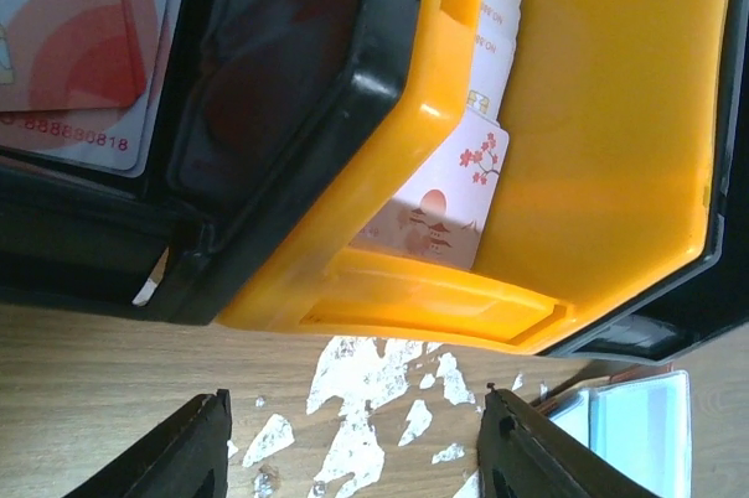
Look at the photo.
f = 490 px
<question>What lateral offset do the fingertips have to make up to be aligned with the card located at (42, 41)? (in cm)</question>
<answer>left: 6.5 centimetres</answer>
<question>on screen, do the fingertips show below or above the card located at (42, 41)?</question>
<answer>below</answer>
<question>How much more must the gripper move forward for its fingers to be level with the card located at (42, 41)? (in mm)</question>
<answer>38 millimetres</answer>
